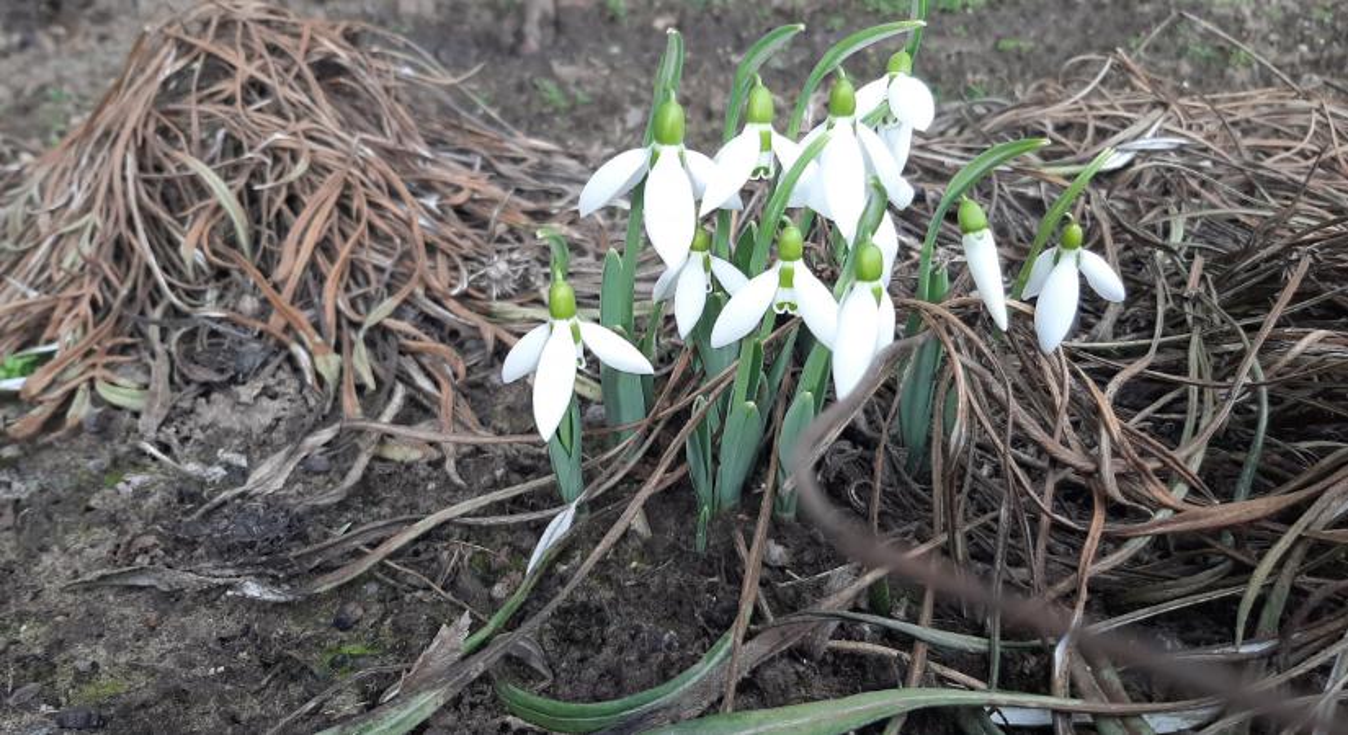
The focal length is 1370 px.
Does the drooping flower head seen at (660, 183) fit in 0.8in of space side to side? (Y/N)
N
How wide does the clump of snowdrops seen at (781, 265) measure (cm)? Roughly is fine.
I'd say 14cm.
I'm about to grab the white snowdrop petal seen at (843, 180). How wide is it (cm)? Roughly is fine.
I'd put it at 1cm.
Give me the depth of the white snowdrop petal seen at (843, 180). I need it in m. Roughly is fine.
Close to 0.28m.
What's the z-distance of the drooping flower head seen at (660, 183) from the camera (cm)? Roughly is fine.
Approximately 28cm.
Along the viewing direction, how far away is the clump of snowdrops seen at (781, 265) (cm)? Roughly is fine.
Roughly 29cm.
